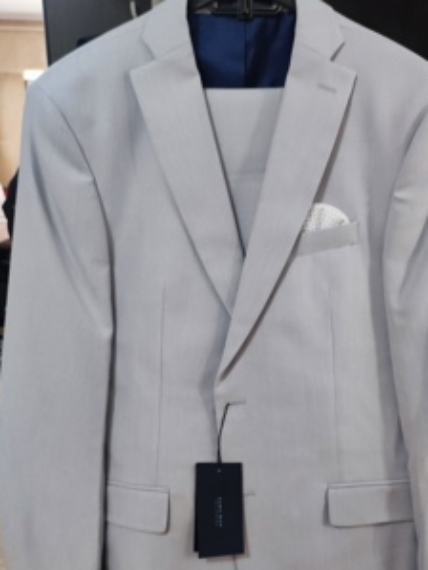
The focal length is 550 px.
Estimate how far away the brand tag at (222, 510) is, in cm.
60.5
